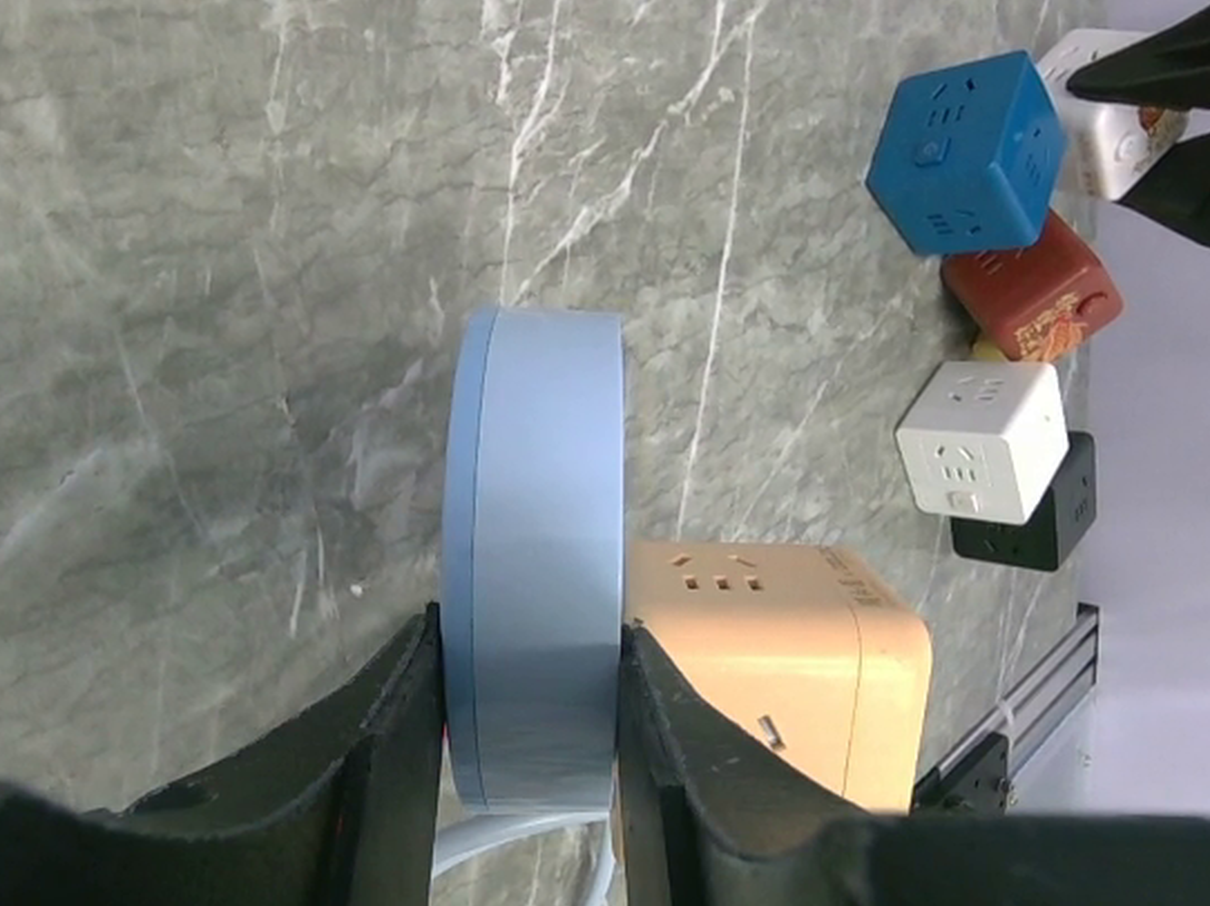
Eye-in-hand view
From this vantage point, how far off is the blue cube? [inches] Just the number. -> 14.4
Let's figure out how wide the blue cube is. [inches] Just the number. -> 3.5
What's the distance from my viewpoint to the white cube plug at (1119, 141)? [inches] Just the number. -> 16.4
